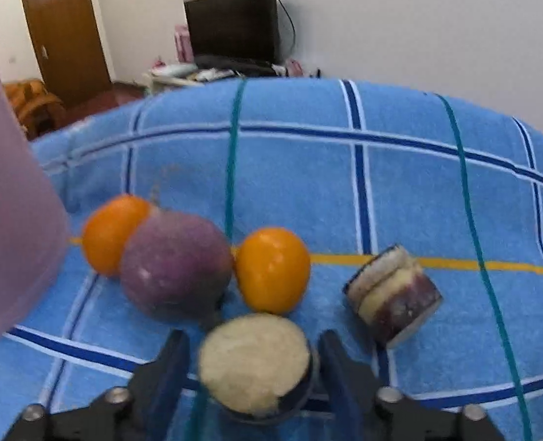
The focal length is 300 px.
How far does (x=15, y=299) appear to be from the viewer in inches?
5.00

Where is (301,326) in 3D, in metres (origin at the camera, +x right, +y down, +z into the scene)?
(0.015, 0.049, 0.133)

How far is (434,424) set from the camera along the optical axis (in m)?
0.060

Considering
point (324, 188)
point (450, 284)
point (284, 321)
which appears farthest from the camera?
point (324, 188)

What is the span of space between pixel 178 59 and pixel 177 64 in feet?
0.561

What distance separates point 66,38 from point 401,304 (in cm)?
441.8

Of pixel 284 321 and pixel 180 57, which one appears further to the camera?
pixel 180 57

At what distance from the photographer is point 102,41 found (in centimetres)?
306.7

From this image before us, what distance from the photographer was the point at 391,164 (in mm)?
180

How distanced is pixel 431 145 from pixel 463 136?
1.33 inches

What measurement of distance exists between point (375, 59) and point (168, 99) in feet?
4.209

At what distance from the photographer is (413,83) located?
1.105 metres

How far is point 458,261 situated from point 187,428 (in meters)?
0.168

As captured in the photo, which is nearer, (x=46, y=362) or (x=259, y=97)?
(x=46, y=362)

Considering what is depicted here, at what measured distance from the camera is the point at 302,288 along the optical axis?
0.437 ft

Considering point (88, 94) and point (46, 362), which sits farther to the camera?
point (88, 94)

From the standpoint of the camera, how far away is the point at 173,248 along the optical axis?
111 millimetres

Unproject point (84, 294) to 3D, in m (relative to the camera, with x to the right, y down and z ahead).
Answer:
(-0.106, 0.039, 0.143)

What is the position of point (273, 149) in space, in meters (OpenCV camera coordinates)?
(0.002, -0.044, 0.184)

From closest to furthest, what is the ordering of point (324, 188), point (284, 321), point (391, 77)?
point (284, 321)
point (324, 188)
point (391, 77)

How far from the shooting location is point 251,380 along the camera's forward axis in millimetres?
76

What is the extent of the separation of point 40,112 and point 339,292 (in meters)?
3.232

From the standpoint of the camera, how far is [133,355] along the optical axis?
11.7 centimetres
